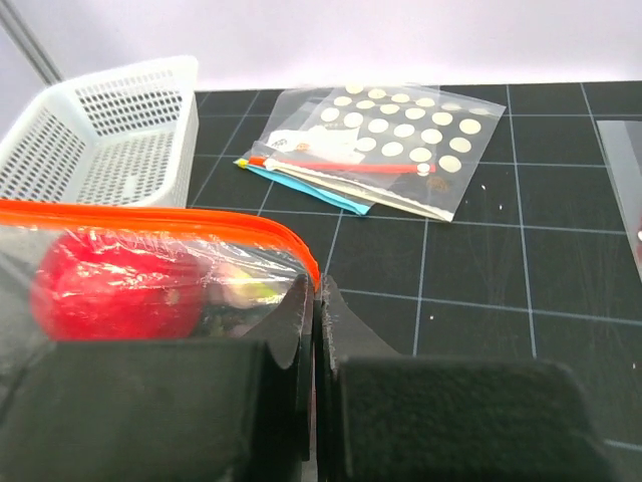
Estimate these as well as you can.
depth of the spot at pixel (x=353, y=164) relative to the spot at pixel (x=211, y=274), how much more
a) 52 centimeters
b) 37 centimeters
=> b
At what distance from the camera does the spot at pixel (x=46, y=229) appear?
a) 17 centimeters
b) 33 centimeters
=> a
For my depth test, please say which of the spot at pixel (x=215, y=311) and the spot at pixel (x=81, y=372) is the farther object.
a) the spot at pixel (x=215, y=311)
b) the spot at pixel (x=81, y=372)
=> a
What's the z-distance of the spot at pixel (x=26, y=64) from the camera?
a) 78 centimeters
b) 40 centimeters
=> a
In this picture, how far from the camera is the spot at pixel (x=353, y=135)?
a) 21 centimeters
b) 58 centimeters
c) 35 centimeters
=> b
